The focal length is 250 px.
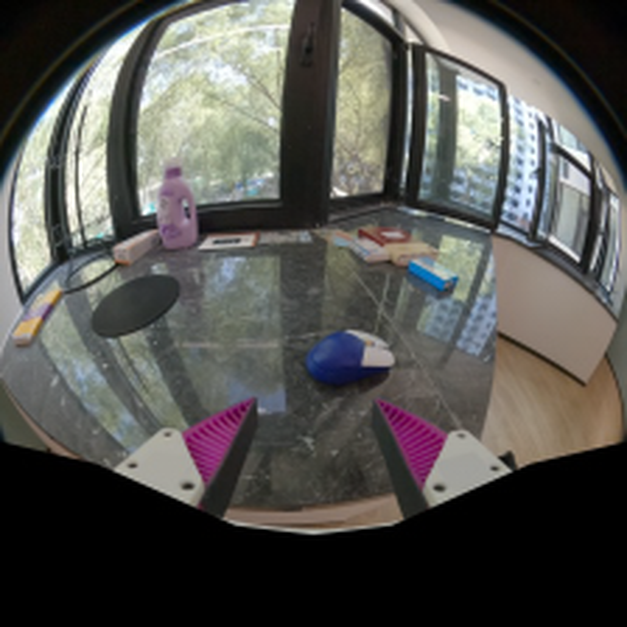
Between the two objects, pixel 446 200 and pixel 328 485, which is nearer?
pixel 328 485

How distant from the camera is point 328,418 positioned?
0.24 meters

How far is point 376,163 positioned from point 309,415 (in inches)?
45.98

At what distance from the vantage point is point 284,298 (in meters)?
0.42

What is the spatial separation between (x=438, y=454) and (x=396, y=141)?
1.38 meters

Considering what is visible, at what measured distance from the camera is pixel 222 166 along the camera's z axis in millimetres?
635

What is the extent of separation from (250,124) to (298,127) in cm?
16.5

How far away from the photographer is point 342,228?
30.78 inches

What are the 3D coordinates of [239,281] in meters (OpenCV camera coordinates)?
(-0.146, -0.062, 0.464)

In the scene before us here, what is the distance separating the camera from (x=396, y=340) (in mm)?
344

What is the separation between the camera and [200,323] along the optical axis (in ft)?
1.16

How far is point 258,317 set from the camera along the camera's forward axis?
0.37 metres

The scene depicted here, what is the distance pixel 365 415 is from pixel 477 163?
149.1cm

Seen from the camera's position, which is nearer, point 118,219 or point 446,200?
point 118,219

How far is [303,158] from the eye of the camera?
0.60m

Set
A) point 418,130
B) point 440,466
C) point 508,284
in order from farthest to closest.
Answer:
point 508,284 > point 418,130 > point 440,466

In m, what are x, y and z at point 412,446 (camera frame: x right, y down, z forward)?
(0.045, 0.061, 0.093)

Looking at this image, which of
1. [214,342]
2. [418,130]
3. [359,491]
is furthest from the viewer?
[418,130]

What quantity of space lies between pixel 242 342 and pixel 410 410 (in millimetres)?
232

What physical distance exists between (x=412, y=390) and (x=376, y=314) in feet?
0.51

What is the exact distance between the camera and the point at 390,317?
390 millimetres

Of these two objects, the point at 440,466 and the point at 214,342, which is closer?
the point at 440,466

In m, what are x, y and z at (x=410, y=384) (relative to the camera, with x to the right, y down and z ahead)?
(0.118, 0.089, 0.276)
